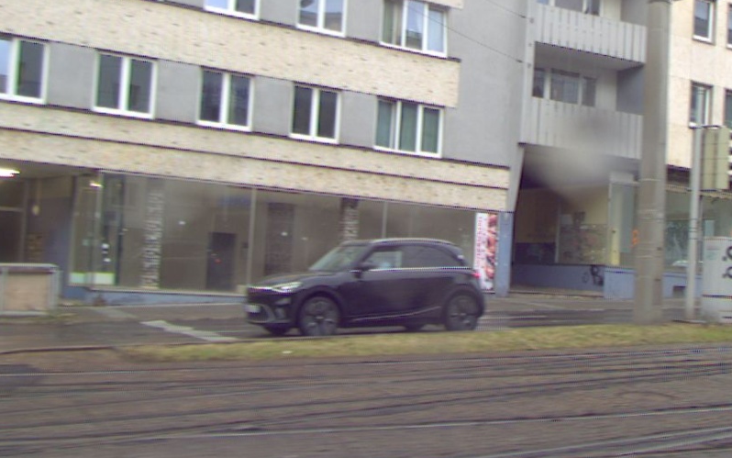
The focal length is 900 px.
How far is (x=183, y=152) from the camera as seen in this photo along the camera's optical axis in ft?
72.8

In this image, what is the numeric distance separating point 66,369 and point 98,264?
13086mm

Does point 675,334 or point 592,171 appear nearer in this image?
point 675,334

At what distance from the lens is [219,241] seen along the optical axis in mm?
33902

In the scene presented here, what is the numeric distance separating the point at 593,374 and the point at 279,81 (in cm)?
1561

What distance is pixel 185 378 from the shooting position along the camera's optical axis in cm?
890

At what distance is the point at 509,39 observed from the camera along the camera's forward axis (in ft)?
86.5

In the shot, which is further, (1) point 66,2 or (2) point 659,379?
(1) point 66,2

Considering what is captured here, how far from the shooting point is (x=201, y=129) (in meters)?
22.3

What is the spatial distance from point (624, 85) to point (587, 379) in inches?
837

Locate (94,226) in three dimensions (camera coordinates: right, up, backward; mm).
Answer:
(-6770, 73, -23159)

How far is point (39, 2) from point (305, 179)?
738 cm

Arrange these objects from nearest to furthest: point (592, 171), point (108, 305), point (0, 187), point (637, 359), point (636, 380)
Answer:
point (636, 380) < point (637, 359) < point (108, 305) < point (592, 171) < point (0, 187)

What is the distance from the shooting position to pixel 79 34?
69.0 ft

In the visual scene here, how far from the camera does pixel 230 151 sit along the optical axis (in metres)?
22.7

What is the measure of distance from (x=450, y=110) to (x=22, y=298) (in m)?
12.6

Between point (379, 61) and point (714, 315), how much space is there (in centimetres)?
1233

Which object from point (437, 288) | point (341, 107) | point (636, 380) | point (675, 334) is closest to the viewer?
point (636, 380)

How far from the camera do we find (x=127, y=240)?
27271 millimetres

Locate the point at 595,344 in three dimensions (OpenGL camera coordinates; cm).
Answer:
(301, -146, -1166)

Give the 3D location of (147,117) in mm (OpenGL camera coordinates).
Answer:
(-5130, 2536, -21715)

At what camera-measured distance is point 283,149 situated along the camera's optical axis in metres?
23.2

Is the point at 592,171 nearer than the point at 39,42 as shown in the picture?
No
